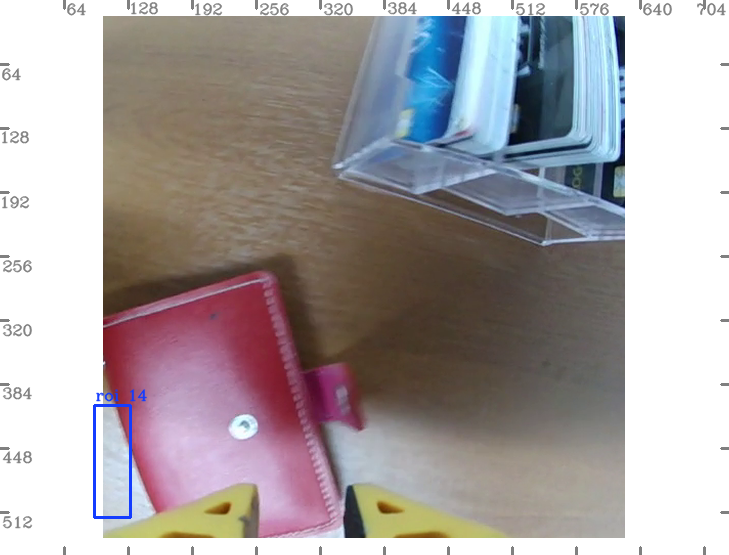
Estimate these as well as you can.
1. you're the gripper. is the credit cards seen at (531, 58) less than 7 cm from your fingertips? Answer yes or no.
no
